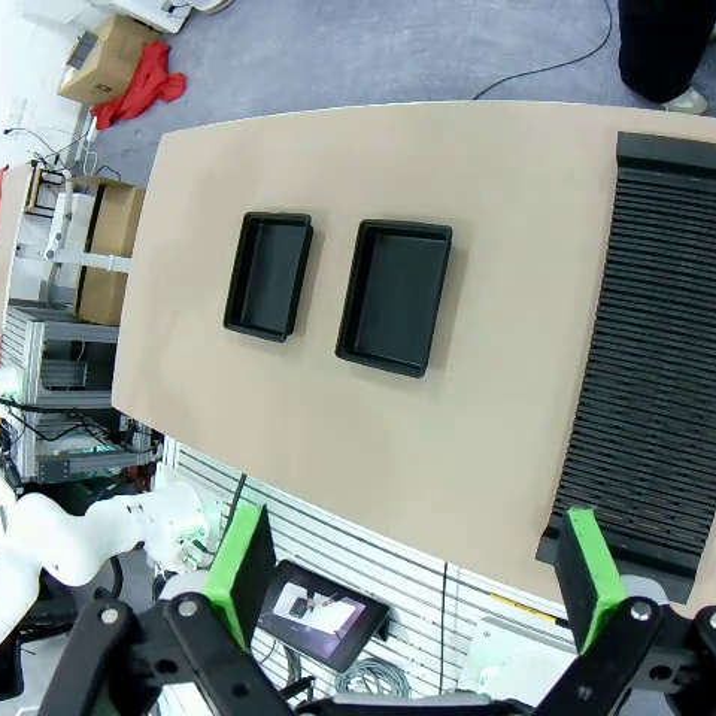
What's the overall length of the shallow black rectangular plastic tray near x=399, y=267? A rough figure will do. Don't use digits. -> Nineteen centimetres
How wide does the hand have to open to take the shallow black rectangular plastic tray near x=399, y=267? A rough figure will do. Don't use digits. -> Twelve centimetres
